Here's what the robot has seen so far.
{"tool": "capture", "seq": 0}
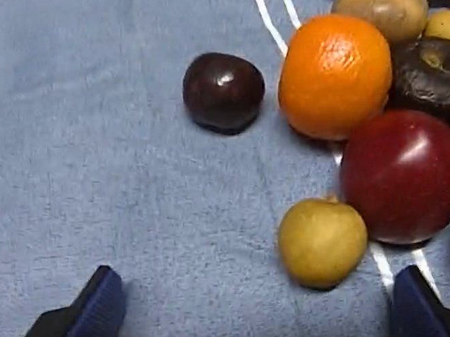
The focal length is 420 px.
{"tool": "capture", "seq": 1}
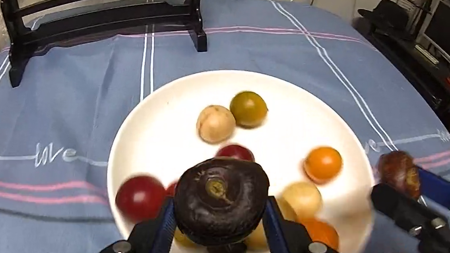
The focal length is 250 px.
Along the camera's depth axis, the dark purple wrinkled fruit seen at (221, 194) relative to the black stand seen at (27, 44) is closer.
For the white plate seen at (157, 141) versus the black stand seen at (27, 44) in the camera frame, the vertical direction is down.
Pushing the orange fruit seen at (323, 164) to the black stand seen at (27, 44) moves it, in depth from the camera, farther
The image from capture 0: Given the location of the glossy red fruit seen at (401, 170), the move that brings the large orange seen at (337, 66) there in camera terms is 15 millimetres right, 33 millimetres down and 17 millimetres back.
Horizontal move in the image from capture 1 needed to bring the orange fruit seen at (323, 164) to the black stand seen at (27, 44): left.
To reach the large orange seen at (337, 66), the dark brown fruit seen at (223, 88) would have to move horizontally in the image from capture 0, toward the right.
